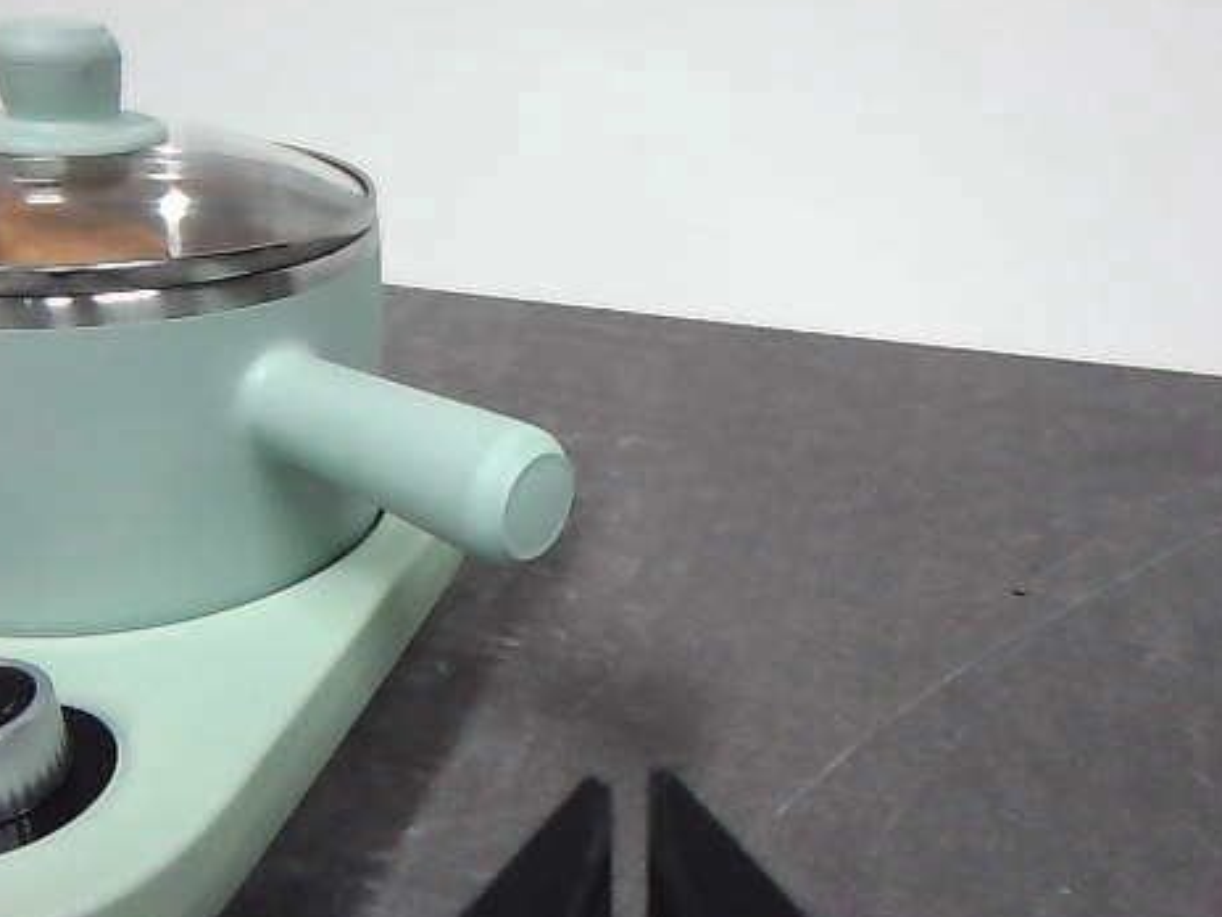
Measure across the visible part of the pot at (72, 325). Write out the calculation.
Actual size ≈ 15.0 cm
Opposite edges: (99, 28), (200, 612)
Size in the image = √((200 - 99)² + (612 - 28)²) = 593 px
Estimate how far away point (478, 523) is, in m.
0.251
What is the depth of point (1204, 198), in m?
0.660
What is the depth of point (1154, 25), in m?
0.627
